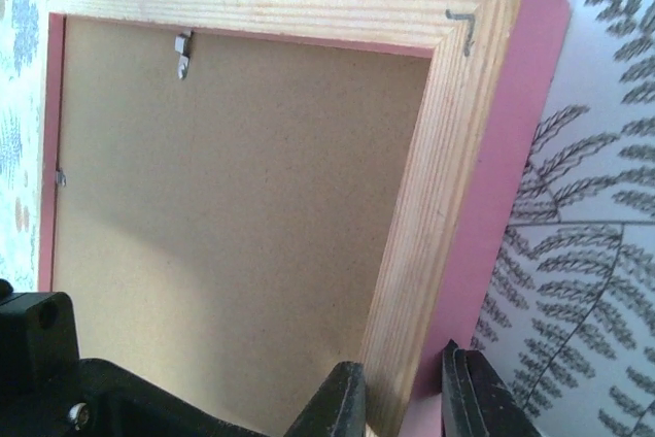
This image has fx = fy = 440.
Looking down the gripper's axis, how far ahead of the tips is the brown backing? No need to be exact. Answer in a sentence. Answer: The forward distance from the fingertips along the tool axis to the brown backing is 8 centimetres.
From what the wrist cam shows, up or down to be dead-on the small metal clip at (184, 38)? Answer in a sentence. Answer: For pointing at the small metal clip at (184, 38), the required shift in the wrist image is up.
What forward advance puts the fingertips level with the small metal clip at (184, 38)? No need to be exact. Answer in a sentence. Answer: The small metal clip at (184, 38) lies ahead of the gripper tips, along the gripper axis, by 12 centimetres.
Which way and how far, horizontally and vertically, to line the fingers up with the brown backing? No need to be exact. Answer in a sentence. Answer: The alignment correction needed for the brown backing in the end effector's frame is 6 centimetres to the left and 2 centimetres up.
